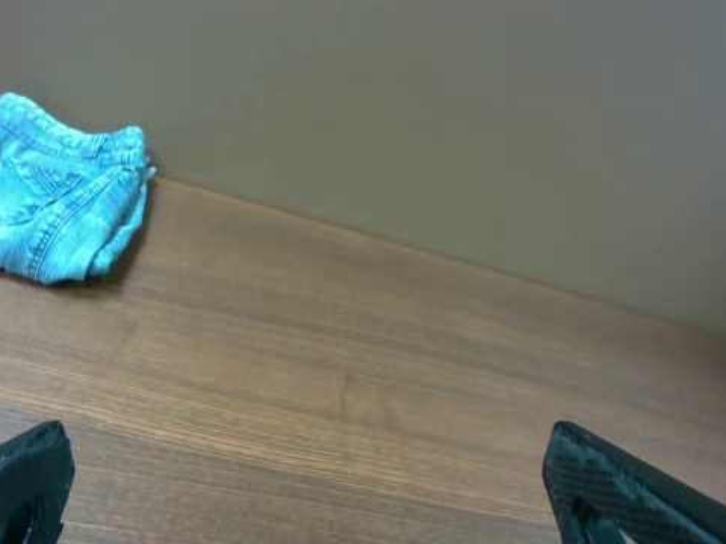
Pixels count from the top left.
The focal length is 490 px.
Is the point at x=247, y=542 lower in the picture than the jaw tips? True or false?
True.
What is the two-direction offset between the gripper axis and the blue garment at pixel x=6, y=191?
Left 10.4in / down 1.9in.
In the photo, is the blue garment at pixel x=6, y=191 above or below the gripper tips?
Above.
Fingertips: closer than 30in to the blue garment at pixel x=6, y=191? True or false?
True.
